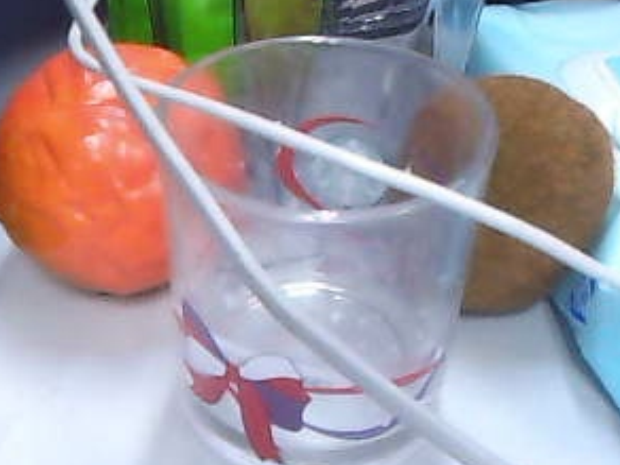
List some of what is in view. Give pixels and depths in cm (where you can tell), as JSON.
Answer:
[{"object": "kiwi", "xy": [536, 187], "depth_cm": 26.6}, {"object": "clear cup", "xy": [321, 253]}]

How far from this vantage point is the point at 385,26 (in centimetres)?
28.3

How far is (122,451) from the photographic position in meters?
0.262

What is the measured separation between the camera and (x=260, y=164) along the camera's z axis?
0.851 feet

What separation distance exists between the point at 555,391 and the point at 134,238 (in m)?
0.127

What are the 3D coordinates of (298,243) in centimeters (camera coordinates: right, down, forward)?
(-0.2, 0.2, 20.1)

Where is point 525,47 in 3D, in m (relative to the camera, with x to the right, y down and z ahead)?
(0.078, -0.067, 0.353)

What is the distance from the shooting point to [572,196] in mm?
268

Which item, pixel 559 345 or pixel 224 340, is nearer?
pixel 224 340

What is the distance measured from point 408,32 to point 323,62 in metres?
0.038

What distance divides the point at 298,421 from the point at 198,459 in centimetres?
3.8

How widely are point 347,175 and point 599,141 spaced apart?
0.072 metres

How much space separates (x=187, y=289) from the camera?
0.744ft

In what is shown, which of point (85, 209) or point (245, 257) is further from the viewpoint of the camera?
point (85, 209)

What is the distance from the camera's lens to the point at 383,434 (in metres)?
0.250

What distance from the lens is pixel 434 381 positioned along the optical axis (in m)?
0.257

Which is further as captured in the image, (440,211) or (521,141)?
(521,141)

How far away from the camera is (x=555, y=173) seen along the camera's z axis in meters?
0.267
